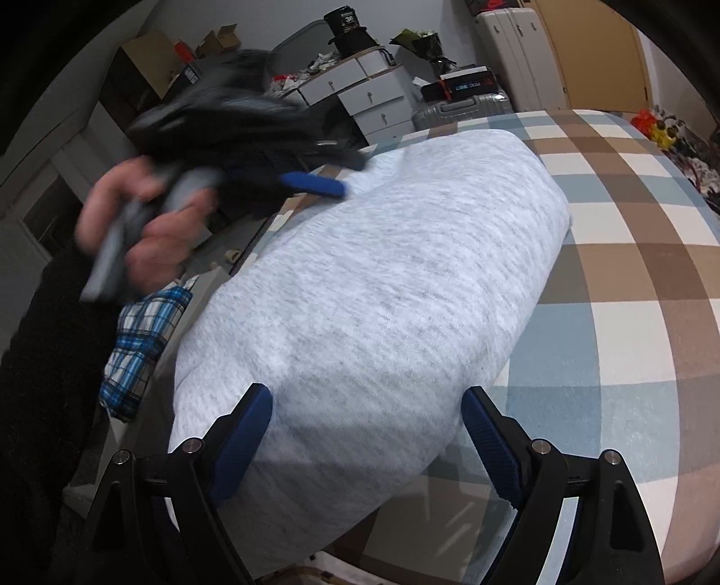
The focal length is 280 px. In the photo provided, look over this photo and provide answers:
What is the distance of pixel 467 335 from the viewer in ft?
0.400

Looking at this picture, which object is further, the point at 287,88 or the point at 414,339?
the point at 287,88

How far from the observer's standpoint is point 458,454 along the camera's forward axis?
13.9cm

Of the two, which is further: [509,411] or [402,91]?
[402,91]

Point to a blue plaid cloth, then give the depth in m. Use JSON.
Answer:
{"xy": [140, 347], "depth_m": 0.309}

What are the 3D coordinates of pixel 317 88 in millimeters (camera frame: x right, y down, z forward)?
(-269, -1221, 1159)

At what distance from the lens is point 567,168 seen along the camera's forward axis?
245mm

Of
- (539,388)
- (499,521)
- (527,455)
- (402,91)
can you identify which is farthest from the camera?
(402,91)

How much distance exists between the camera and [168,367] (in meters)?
0.329

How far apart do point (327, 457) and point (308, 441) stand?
1.1 centimetres

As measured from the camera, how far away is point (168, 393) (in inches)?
12.17

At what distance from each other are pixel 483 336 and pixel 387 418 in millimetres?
60

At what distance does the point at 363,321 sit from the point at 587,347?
0.142 m

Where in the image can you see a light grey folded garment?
[383,293]

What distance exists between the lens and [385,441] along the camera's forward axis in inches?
4.35

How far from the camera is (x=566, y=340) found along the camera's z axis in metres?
0.146

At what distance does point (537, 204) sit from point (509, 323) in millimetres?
92

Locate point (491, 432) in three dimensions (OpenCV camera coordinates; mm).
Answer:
(42, 40, 81)

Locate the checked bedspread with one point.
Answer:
(630,270)

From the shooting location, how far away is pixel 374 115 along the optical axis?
1.239m
